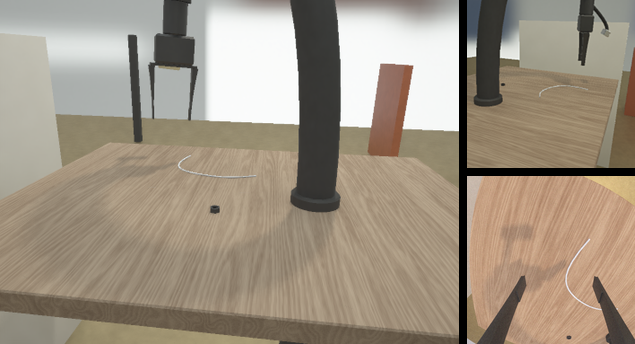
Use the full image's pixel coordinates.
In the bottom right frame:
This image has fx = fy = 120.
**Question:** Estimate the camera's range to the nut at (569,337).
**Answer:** Maybe 35.4 cm.

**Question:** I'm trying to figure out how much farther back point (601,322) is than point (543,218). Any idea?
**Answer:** by 9.9 cm

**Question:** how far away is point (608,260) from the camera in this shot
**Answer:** About 22.7 cm from the camera.

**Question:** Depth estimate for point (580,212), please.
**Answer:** 19.7 cm, roughly.

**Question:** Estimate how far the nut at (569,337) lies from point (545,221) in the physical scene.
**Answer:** That's roughly 38.9 cm.

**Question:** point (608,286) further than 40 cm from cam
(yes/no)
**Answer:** No.

